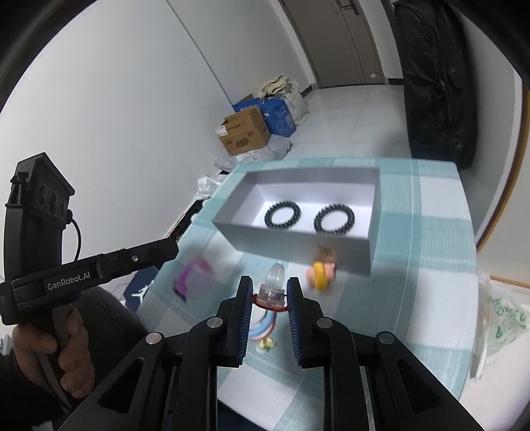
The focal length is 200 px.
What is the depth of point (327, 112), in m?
1.461
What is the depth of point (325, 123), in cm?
134.3
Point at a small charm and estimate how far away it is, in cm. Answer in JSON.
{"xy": [267, 343], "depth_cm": 17.5}
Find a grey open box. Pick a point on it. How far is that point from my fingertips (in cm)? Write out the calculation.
Where the fingertips would meet: at (272, 286), depth ≈ 12.9 cm
Grey open box: at (291, 242), depth ≈ 19.4 cm
Forward = object depth - fingertip depth = 19.4 - 12.9 = 6.5 cm
Right of the fingertips ≈ 1.9 cm
Down from the fingertips ≈ -2.4 cm
Distance = √(forward² + right² + down²) = √(6.5² + 1.9² + (-2.4)²) = 7.2 cm
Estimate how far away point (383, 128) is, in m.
1.052
